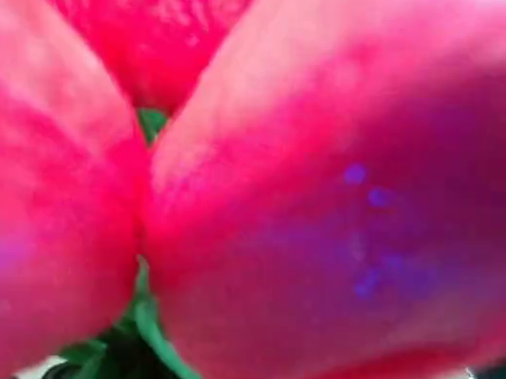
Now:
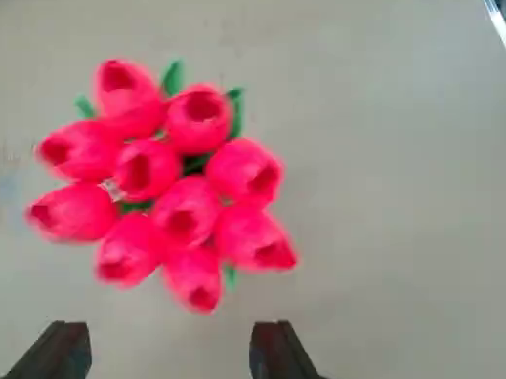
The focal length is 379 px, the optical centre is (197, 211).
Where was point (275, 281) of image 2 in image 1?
out of view
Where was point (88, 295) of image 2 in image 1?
out of view
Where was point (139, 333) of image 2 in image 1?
out of view
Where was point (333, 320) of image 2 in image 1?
out of view
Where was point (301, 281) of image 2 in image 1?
out of view
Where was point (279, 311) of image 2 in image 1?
out of view
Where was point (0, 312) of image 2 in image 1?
out of view
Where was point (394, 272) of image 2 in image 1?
out of view
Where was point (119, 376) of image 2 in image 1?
out of view
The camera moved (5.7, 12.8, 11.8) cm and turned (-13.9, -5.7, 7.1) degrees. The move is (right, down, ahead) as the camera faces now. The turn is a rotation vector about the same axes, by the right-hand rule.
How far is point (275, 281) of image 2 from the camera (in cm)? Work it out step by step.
In image 1: out of view, so can't triangulate
Depth by eye ≈ 49.7 cm
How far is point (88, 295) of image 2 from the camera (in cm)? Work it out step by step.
In image 1: out of view, so can't triangulate
Depth by eye ≈ 50.4 cm
